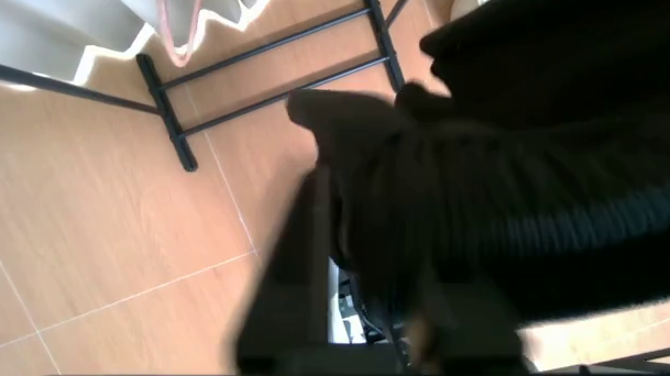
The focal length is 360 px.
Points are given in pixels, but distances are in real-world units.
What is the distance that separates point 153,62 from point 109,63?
5.49 inches

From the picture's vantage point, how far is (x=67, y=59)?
1.06m

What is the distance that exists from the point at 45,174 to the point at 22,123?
178mm

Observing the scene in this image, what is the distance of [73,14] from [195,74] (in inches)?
14.30

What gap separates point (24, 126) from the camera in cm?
116.4

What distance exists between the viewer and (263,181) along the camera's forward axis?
1226 millimetres

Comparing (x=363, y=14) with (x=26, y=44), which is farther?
(x=363, y=14)

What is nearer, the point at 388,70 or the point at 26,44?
the point at 26,44

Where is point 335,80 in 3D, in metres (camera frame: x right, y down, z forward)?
(-0.001, -0.357, 1.200)

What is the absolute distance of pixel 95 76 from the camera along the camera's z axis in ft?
3.79

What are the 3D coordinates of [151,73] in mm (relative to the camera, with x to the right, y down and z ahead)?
(-590, -370, 1146)

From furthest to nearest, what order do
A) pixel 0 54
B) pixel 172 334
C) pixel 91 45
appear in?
pixel 172 334
pixel 91 45
pixel 0 54

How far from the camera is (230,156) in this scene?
3.977ft

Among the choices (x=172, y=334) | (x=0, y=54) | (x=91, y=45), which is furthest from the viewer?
(x=172, y=334)

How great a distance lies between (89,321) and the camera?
1.22 m

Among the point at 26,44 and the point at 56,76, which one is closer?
the point at 26,44

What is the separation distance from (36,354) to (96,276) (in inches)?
13.40

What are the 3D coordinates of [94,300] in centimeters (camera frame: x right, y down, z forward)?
(-82.8, 38.8, 121.5)

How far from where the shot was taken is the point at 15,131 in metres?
1.16

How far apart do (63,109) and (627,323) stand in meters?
2.19

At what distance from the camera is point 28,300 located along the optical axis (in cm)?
120.0

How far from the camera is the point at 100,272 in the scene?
1.21m

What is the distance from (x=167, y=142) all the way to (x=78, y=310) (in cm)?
65.9
